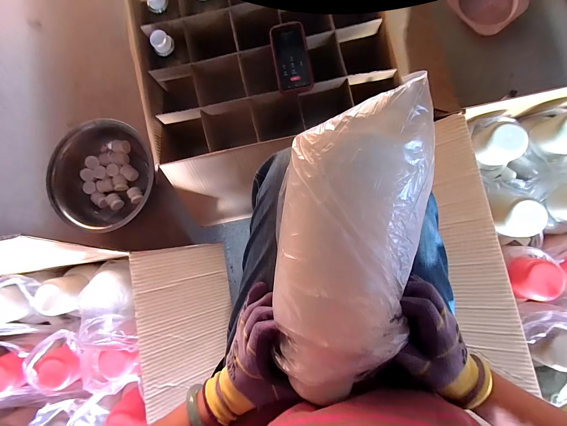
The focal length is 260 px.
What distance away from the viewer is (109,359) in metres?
0.57

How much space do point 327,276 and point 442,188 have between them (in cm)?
42.2

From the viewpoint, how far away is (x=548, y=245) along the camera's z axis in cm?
57.7

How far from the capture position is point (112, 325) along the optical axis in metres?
0.52

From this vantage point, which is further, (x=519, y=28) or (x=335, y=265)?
(x=519, y=28)

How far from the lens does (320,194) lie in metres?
0.24

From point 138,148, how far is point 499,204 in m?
0.98

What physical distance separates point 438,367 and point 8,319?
87.4 centimetres

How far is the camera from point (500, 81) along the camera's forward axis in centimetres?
82.0

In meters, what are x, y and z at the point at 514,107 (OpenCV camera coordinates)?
(0.480, -0.218, 0.549)

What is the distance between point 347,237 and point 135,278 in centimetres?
47.6

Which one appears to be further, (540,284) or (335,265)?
(540,284)

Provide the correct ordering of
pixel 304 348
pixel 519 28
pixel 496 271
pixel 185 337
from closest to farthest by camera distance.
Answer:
pixel 304 348 → pixel 496 271 → pixel 185 337 → pixel 519 28

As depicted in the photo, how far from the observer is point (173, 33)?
667 millimetres

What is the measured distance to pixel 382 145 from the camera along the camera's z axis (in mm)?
206

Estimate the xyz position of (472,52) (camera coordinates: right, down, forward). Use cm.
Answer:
(57.9, -49.0, 80.8)

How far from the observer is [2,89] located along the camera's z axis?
0.90 m

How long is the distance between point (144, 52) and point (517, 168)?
914 mm

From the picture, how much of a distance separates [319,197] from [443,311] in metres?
0.20

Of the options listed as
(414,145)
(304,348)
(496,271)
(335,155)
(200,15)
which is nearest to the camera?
(414,145)

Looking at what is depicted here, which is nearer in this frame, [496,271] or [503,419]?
[503,419]

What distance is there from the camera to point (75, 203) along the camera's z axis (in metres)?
0.85

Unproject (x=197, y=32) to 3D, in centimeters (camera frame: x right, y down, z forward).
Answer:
(-22.9, -47.7, 69.9)
